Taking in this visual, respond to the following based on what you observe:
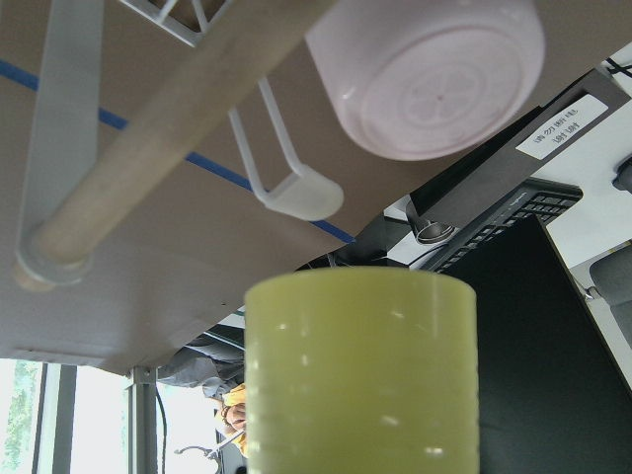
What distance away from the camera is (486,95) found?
0.126 metres

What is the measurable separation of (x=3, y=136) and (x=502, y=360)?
44.7 centimetres

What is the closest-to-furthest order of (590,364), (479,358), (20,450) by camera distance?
(590,364)
(479,358)
(20,450)

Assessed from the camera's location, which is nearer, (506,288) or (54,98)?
(54,98)

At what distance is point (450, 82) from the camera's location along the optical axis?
12.0cm

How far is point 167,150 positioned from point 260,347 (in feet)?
0.185

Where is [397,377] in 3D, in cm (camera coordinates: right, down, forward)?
(1.9, 3.4, 10.8)

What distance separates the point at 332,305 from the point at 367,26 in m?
0.069

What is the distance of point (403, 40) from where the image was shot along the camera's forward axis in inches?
4.25

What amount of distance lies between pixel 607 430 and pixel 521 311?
118 millimetres

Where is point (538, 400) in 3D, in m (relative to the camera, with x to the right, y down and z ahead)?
(0.196, 0.146, 0.404)

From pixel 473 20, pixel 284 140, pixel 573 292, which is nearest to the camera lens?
pixel 473 20

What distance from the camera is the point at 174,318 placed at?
1.790 ft

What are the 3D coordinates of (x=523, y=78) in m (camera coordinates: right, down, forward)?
(0.056, -0.042, 0.123)

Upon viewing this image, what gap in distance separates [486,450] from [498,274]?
170 mm

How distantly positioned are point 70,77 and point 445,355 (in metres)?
0.159

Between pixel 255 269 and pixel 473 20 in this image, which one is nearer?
pixel 473 20

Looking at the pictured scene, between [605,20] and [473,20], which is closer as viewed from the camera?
[473,20]

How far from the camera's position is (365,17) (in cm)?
11.2

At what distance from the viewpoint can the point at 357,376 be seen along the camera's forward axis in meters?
0.108

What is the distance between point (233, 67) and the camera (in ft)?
0.280

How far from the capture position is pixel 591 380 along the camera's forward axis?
375 mm

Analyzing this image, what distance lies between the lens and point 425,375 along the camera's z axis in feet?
0.364
